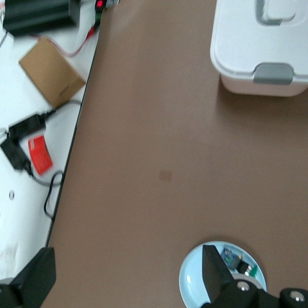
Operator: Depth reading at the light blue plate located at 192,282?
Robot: 56.9 cm.
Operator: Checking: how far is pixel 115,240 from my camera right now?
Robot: 63.0 cm.
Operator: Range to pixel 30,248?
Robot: 65.3 cm.
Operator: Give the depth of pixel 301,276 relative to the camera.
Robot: 52.4 cm.
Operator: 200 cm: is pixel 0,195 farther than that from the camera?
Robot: No.
